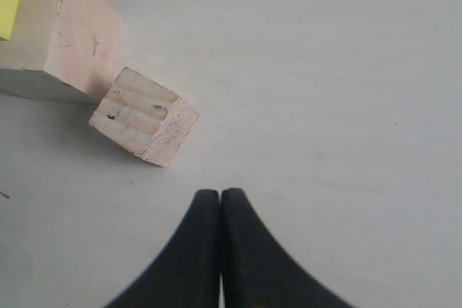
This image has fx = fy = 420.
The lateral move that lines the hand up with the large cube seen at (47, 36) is 114 mm left.
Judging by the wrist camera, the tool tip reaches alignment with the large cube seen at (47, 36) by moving up.
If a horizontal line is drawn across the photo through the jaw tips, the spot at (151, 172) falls above it.
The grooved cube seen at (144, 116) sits 174 mm from the gripper's fingertips.
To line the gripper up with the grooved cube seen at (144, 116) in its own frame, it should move 48 mm left and 34 mm down.
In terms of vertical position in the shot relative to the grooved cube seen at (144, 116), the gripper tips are further down.
